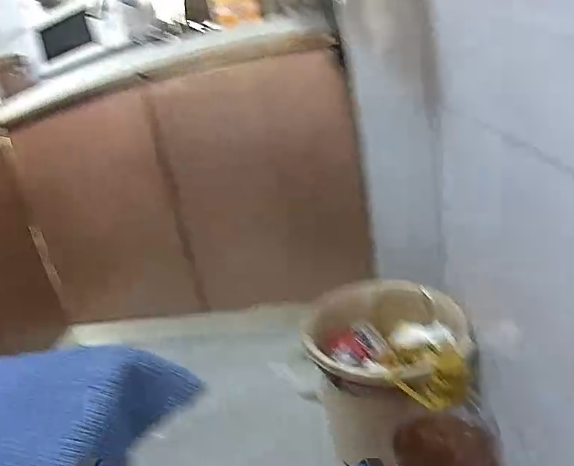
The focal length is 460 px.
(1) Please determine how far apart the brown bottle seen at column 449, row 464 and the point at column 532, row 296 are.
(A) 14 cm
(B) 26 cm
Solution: B
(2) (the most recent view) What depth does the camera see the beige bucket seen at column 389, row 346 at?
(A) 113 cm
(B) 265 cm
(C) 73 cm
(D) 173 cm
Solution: C
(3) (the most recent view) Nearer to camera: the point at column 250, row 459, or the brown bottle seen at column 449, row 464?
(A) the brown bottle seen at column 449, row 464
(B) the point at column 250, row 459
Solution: A
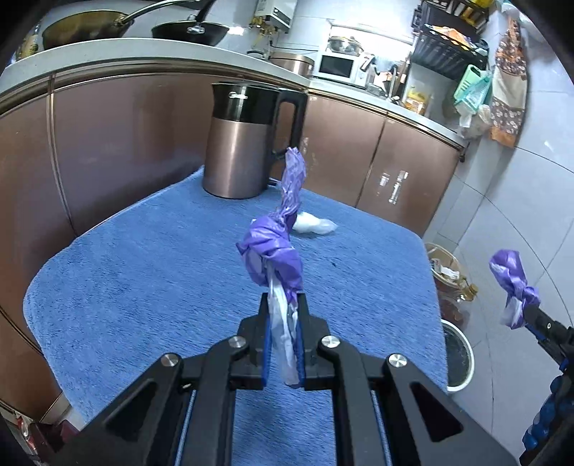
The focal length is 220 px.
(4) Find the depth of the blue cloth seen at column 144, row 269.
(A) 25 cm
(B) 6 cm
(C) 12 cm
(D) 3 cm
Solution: A
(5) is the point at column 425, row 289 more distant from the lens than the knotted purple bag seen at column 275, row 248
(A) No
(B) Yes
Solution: B
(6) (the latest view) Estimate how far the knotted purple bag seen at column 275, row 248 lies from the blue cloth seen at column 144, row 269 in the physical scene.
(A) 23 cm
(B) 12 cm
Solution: A
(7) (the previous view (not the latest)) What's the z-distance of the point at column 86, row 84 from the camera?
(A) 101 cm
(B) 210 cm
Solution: A
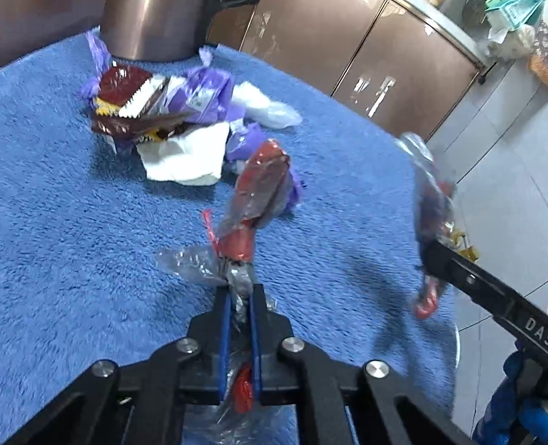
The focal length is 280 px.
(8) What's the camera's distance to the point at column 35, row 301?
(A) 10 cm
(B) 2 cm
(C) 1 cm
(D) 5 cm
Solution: A
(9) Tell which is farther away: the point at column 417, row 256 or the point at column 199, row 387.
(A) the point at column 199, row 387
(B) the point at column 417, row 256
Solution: B
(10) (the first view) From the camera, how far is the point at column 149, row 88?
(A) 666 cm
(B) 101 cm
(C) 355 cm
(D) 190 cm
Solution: B
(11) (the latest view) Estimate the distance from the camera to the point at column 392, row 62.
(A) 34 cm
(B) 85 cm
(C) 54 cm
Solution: B
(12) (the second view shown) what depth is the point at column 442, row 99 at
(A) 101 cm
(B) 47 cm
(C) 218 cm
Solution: A
